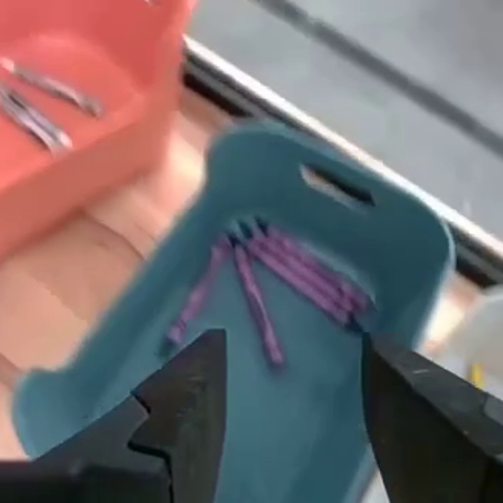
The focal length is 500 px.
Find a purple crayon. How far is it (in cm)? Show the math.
Location: (220, 248)
Opposite edges: (172, 345), (226, 241)
Apparent size = sqrt((226 - 172)**2 + (345 - 241)**2) = 117 px
Actual size ~ 7.5 cm
Depth = focal length * actual size / apparent size = 500 * 7.5 / 117 = 32.1 cm
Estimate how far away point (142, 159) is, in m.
0.33
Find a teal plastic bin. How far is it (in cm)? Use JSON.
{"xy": [296, 474], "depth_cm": 26.7}
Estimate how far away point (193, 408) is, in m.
0.07
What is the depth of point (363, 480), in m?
0.20
